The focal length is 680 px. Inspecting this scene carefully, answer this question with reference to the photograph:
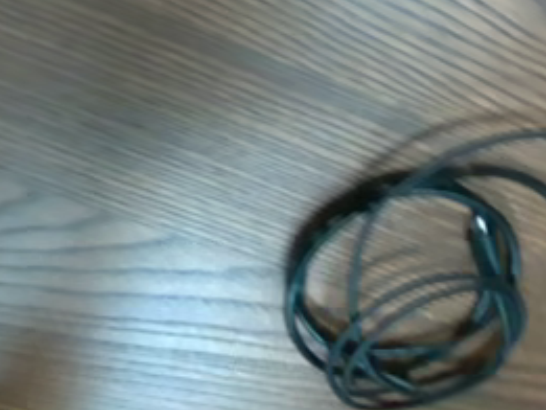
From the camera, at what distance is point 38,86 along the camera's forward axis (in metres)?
0.278

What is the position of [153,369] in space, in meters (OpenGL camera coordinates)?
(-0.059, -0.082, -0.342)

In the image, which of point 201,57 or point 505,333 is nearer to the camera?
point 201,57

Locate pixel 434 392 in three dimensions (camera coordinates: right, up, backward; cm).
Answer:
(8.5, -9.8, -35.2)

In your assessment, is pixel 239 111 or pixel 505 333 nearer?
pixel 239 111

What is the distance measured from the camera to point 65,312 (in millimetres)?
325

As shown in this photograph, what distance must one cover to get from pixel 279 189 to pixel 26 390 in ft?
0.547

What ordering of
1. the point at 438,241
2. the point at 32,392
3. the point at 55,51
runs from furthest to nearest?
the point at 32,392 → the point at 438,241 → the point at 55,51

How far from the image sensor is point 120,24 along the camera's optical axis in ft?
0.883

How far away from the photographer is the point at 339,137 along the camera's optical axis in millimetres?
293

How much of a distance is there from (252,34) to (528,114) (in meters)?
0.124

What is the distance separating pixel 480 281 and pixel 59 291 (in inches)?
7.90

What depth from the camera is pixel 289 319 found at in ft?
1.078

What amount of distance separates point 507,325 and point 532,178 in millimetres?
78

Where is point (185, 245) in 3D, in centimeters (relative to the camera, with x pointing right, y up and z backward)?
(-4.0, -1.9, -31.3)

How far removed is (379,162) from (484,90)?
2.11 inches

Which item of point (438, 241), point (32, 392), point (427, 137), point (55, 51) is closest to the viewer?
point (55, 51)

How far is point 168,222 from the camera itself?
12.09 inches

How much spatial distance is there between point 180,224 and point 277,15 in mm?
101

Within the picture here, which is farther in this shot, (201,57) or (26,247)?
(26,247)

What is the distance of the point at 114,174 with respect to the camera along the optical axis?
29.6 centimetres

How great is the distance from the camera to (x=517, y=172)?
0.304m

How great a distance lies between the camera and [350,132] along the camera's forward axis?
0.959 ft
